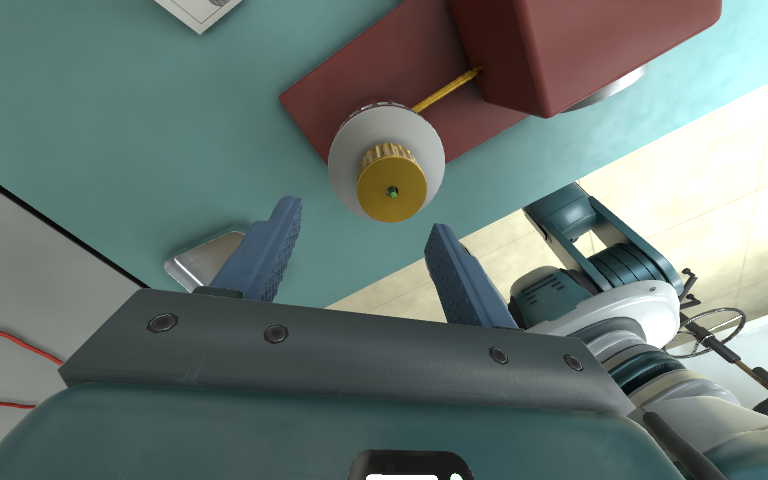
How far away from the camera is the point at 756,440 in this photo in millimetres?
207

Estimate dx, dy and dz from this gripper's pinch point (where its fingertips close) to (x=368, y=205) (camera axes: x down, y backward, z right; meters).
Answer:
(-0.015, -0.028, -0.001)

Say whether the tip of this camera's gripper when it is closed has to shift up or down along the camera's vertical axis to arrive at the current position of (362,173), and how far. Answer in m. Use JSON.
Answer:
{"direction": "up", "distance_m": 0.033}

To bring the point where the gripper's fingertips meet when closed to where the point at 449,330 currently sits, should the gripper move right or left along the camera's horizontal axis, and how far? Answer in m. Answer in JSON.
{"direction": "right", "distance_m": 0.025}

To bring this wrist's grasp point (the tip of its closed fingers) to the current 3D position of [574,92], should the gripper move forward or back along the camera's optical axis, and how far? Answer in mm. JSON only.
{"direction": "forward", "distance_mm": 36}

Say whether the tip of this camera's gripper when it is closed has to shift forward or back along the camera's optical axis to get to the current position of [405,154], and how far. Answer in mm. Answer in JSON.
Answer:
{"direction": "forward", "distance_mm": 30}

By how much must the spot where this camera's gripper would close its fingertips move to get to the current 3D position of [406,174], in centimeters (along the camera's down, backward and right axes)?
(-3.3, -1.8, 2.3)

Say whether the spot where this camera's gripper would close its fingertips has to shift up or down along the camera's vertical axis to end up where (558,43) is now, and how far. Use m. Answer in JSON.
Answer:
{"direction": "up", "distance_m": 0.116}

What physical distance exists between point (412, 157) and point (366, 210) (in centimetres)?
4.9

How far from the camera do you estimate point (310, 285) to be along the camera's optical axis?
1.433ft

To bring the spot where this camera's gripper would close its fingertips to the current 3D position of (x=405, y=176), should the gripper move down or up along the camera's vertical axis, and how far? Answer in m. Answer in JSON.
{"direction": "up", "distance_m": 0.032}

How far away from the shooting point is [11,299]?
1.353 feet

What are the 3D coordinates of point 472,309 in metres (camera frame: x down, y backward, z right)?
(0.025, -0.100, 0.032)

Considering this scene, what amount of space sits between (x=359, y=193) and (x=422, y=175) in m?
0.04

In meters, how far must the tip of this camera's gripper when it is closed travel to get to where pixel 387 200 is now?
0.03

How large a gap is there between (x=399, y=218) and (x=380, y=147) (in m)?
0.05

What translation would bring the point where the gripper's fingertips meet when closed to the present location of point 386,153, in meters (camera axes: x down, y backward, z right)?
(-0.046, -0.018, 0.011)

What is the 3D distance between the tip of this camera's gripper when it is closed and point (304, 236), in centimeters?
25.8

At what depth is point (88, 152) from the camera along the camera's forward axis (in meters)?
0.31

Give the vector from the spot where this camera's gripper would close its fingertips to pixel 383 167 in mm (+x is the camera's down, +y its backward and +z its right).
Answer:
(-37, -15, 9)
